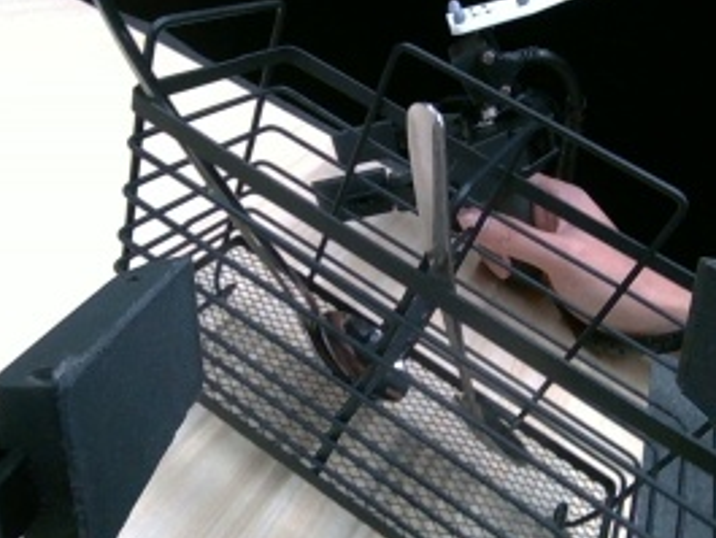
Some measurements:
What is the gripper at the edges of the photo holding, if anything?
It doesn't appear to be holding anything; its jaws are apart.
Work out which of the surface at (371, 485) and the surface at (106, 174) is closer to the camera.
the surface at (371, 485)
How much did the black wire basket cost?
Can't tell from the photo.
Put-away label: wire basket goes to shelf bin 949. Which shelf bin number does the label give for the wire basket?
The label says shelf bin 949.
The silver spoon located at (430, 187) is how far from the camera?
4.5 inches
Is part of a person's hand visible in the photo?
Yes, on the right.
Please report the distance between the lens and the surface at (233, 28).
52.0 inches
